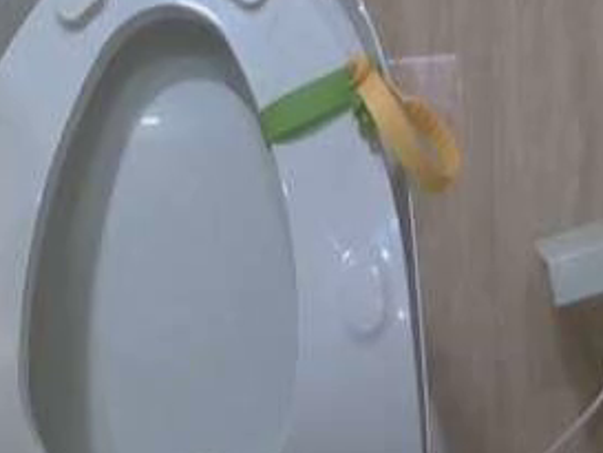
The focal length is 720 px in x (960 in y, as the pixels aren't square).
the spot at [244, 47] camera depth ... 55.0 centimeters
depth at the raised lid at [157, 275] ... 56.7 centimeters
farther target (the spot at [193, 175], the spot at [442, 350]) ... the spot at [442, 350]
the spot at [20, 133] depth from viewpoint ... 56.0 centimeters
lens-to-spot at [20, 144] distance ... 55.8 centimeters
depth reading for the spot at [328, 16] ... 54.5 centimeters
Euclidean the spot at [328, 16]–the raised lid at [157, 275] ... 19.8 centimeters
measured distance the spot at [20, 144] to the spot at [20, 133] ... 0.7 centimeters
